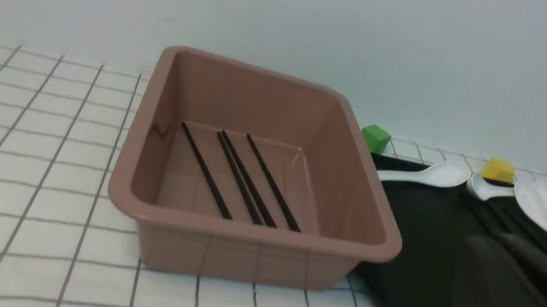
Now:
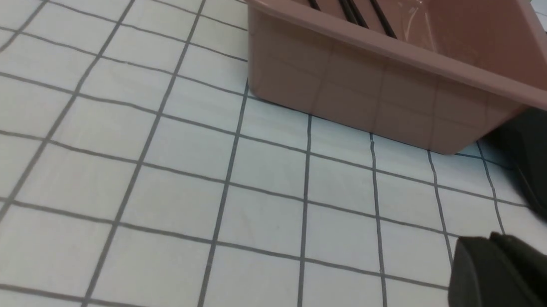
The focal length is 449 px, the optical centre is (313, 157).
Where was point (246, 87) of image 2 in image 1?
[139, 261]
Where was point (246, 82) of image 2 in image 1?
[139, 257]
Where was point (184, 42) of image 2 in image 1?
[83, 225]
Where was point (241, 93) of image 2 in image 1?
[135, 267]
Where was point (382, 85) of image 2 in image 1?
[251, 251]
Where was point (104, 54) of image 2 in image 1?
[8, 251]
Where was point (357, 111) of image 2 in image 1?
[237, 270]
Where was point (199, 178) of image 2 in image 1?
out of view
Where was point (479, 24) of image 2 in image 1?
[339, 174]
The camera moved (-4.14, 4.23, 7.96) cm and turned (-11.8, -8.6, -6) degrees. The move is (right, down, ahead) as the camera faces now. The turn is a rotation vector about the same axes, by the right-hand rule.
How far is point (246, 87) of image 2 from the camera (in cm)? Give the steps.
In image 1: (139, 261)
Lens distortion: small
Corrected for the turn = (139, 261) rotated by (11.8, 8.6, 6) degrees = (211, 150)
Parallax in y = 150 - 87 = 63 px
Pixels from centre = 150 - 157 = -7 px
Depth = (focal length * move down - pixels from centre * move ahead) / parallax = (449 * 4.23 - (-7) * 7.96) / 63 = (1899.27 - (-55.72)) / 63 = 1954.99 / 63 = 31.0 cm
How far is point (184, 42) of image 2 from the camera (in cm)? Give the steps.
In image 1: (83, 225)
Lens distortion: small
Corrected for the turn = (83, 225) rotated by (11.8, 8.6, 6) degrees = (163, 111)
Parallax in y = 111 - 42 = 69 px
Pixels from centre = 111 - 157 = -46 px
Depth = (focal length * move down - pixels from centre * move ahead) / parallax = (449 * 4.23 - (-46) * 7.96) / 69 = (1899.27 - (-366.16)) / 69 = 2265.43 / 69 = 32.8 cm
